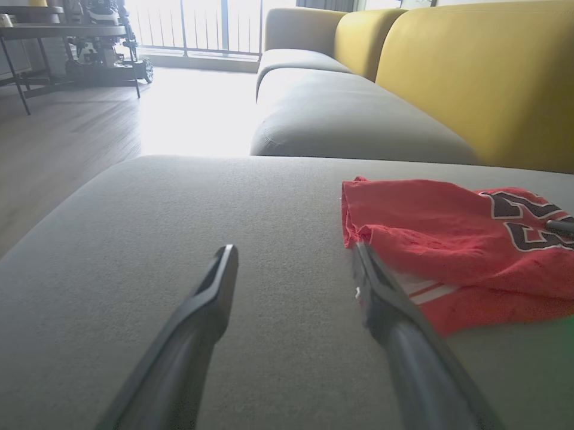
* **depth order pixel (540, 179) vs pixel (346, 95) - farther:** pixel (346, 95)
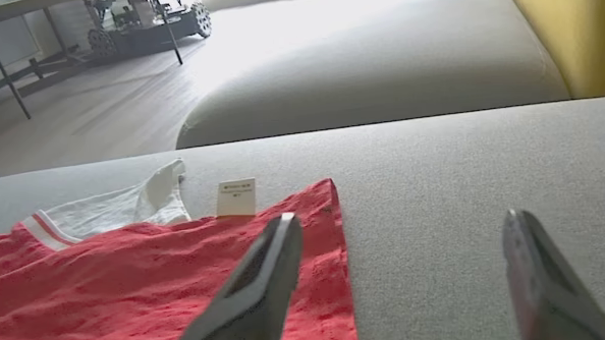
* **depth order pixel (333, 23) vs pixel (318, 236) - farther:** pixel (333, 23)
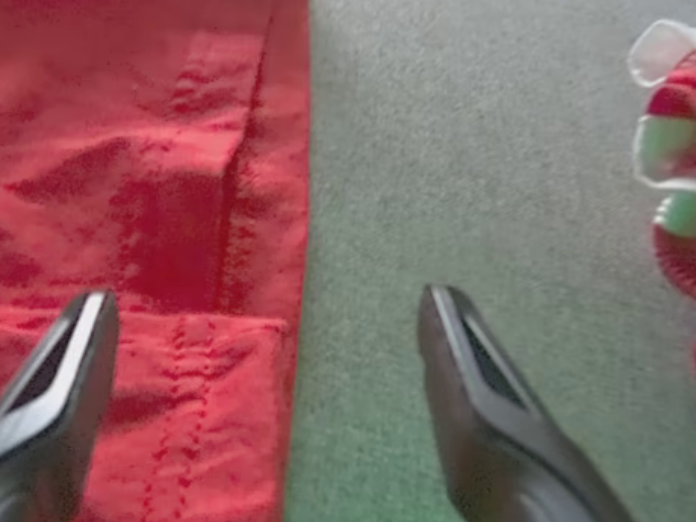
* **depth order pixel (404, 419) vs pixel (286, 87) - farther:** pixel (286, 87)
